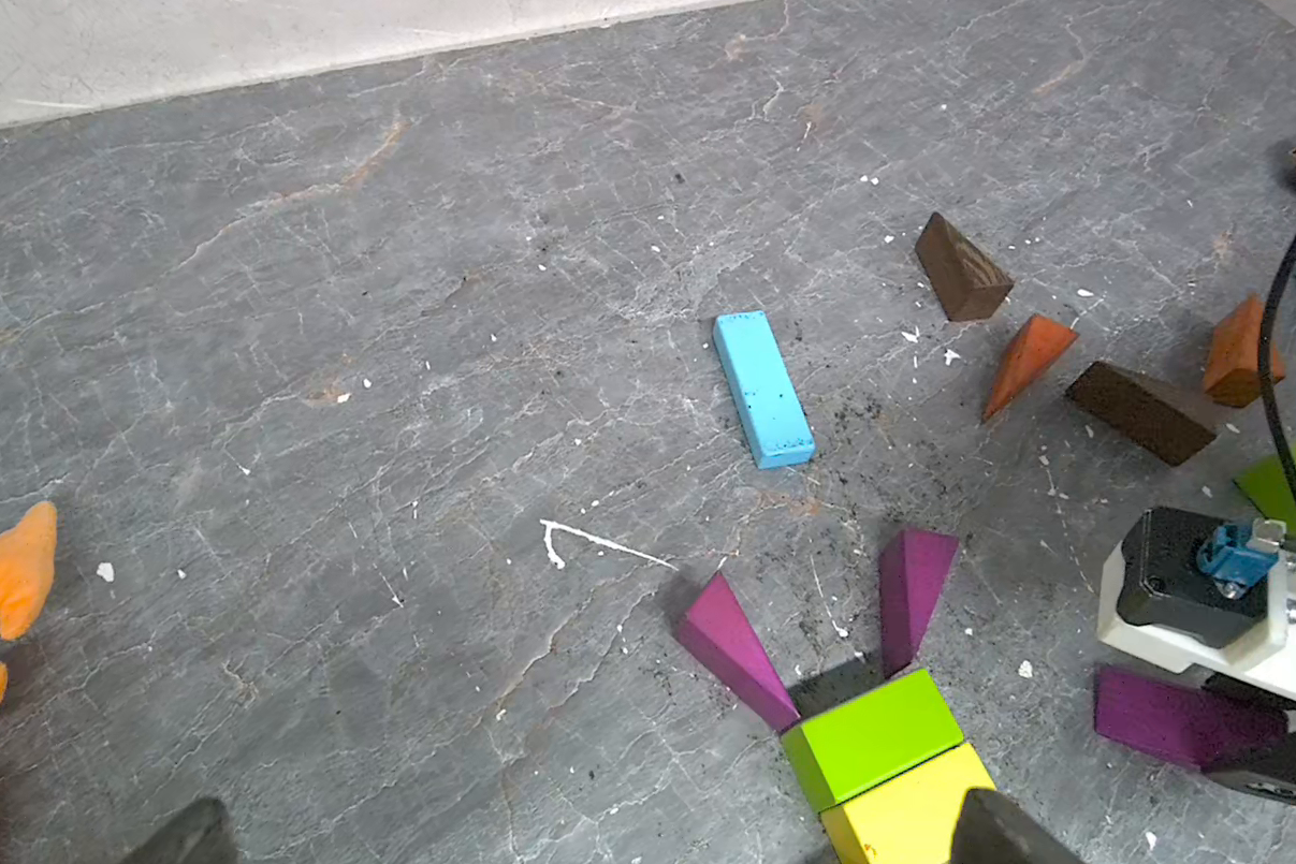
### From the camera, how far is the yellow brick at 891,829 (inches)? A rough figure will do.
I'd say 10 in.

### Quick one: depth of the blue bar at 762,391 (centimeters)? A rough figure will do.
The depth is 38 cm.

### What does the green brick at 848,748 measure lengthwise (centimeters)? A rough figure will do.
Roughly 7 cm at its longest.

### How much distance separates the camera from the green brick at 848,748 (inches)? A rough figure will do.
11 in.

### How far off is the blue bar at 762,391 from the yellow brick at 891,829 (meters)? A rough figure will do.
Looks like 0.20 m.

